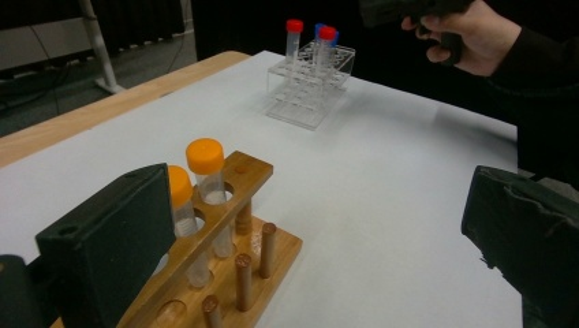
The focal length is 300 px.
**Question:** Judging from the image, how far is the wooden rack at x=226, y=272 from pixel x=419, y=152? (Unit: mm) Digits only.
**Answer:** 303

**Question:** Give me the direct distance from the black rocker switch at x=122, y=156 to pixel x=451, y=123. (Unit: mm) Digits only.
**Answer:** not visible

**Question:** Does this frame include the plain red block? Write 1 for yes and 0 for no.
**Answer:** 0

